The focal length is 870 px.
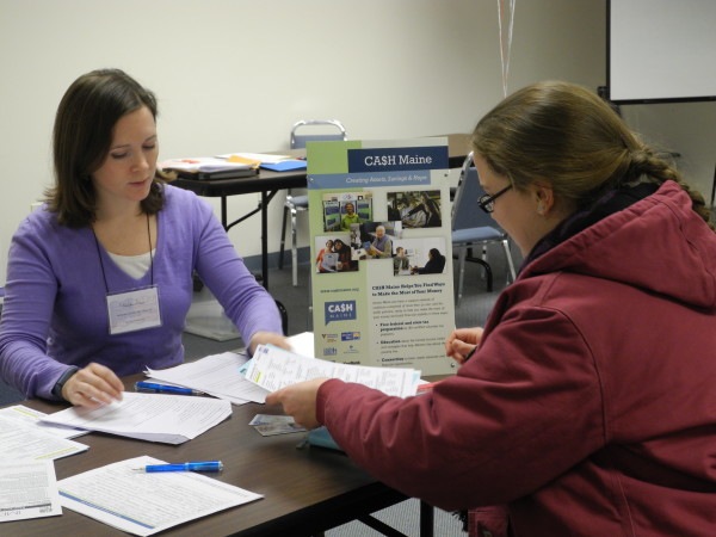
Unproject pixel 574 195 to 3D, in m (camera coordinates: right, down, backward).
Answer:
(0.30, -0.10, -1.20)

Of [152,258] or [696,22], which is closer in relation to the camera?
[152,258]

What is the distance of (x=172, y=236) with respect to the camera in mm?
2104

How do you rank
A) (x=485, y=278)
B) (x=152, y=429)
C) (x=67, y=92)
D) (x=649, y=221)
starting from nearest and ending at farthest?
(x=649, y=221) → (x=152, y=429) → (x=67, y=92) → (x=485, y=278)

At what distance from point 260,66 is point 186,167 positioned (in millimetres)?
1926

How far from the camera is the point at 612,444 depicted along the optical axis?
1.08m

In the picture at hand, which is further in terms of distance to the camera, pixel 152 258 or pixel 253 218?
pixel 253 218

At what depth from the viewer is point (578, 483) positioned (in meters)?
1.08

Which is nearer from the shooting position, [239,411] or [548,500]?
[548,500]

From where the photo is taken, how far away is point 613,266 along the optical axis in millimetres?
1086

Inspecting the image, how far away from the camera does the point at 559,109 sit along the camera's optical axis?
1.19 meters

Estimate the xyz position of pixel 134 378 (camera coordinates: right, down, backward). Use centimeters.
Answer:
(-45, 22, -175)

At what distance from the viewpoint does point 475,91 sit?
23.3 feet

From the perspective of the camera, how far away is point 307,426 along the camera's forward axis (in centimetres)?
138

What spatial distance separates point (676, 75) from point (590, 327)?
583 centimetres

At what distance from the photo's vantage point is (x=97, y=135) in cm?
192

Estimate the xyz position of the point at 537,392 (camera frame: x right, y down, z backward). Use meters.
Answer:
(0.22, 0.15, -1.05)

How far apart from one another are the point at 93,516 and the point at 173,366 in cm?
65

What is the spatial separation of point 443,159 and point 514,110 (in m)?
0.64

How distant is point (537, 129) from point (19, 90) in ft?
13.6

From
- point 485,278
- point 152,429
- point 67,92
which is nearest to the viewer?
point 152,429

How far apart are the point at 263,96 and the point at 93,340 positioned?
398 cm

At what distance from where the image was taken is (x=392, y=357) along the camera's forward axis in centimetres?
183
